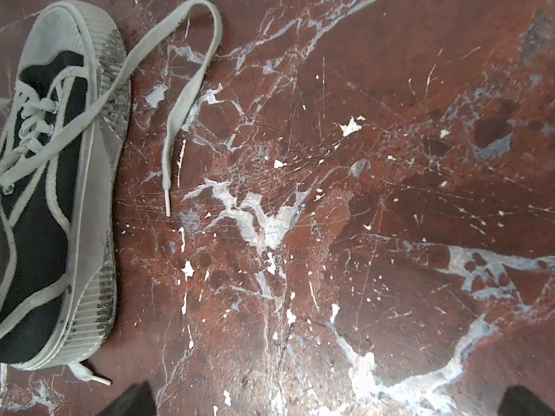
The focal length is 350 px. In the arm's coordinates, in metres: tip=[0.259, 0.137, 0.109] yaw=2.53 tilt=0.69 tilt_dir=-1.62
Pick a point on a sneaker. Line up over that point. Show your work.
Sneaker: at (30, 246)
Spot straight below the gripper: (395, 319)
Error right in the image ≈ -0.209 m
Error up in the image ≈ 0.037 m
Image right, in the arm's axes = (cos(yaw), sin(yaw)) = (cos(2.53), sin(2.53)) = (-0.819, 0.574)
Image up, in the arm's axes = (-sin(yaw), cos(yaw)) = (-0.574, -0.819)
Move = error right * image right + error up * image up = -0.209 * (-0.819, 0.574) + 0.037 * (-0.574, -0.819) = (0.150, -0.150) m
Goal = tip + move = (0.259, 0.137) + (0.150, -0.150) = (0.409, -0.013) m
Distance to move = sqrt(0.150^2 + (-0.150)^2) = 0.212 m
Lined up already (within 0.02 m)? 0.212 >= 0.02, so no
